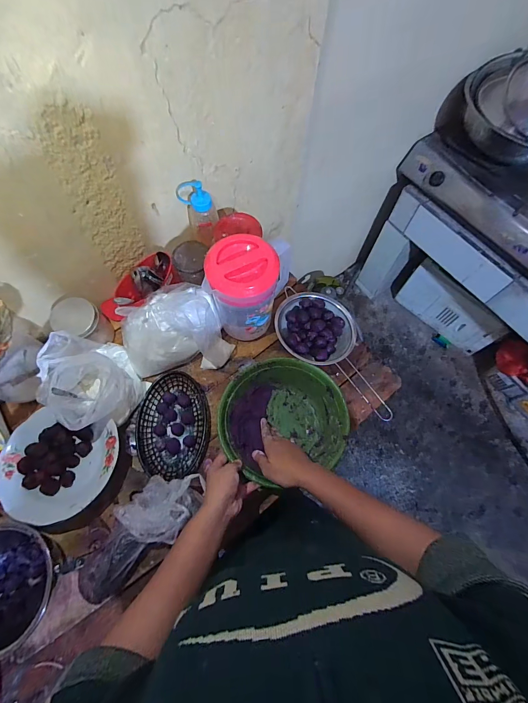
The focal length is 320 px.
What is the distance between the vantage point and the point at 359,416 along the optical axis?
0.694m

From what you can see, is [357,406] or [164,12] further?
[357,406]

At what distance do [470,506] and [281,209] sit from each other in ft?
4.736

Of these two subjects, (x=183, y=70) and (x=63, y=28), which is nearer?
(x=63, y=28)

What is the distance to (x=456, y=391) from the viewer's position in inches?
61.08

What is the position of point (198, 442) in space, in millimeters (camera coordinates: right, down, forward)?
(-135, 189, 665)

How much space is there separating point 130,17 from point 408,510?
5.420 ft

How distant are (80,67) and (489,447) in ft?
6.031

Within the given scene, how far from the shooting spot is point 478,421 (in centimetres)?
150.2

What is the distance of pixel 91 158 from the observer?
0.529 m

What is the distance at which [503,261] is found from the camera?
3.515ft

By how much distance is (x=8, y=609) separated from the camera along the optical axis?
0.530 m

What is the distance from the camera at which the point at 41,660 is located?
0.540 m

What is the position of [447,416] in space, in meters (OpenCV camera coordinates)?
(0.845, 0.302, 1.489)

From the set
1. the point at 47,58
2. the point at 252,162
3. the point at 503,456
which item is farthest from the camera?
the point at 503,456

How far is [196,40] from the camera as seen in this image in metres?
0.497

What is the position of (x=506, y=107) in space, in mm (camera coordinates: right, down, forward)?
(737, -744, 982)

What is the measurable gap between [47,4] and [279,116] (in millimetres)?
443

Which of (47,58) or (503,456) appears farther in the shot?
(503,456)

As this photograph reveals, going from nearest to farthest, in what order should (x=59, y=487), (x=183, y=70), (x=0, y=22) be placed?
1. (x=0, y=22)
2. (x=183, y=70)
3. (x=59, y=487)

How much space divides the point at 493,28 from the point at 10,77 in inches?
62.86

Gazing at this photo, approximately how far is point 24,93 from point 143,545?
0.692 m

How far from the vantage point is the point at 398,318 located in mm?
1732
